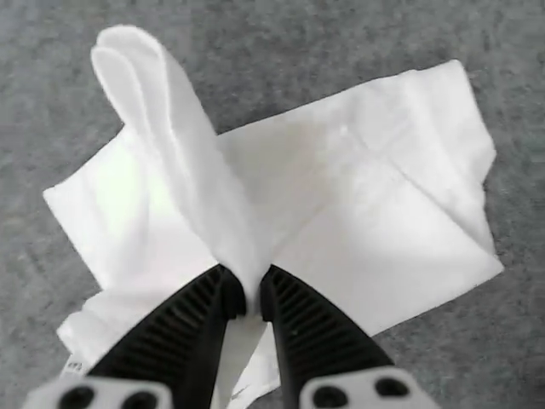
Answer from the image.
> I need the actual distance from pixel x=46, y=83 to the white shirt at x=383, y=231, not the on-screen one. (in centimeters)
Close to 18.4cm.
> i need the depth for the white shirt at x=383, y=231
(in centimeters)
About 19.7cm.
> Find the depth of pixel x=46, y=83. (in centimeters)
Roughly 19.3cm.
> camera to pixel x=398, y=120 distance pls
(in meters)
0.198m, roughly.
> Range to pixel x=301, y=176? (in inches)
It's about 7.8in away.
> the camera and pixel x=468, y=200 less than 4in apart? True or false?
False.
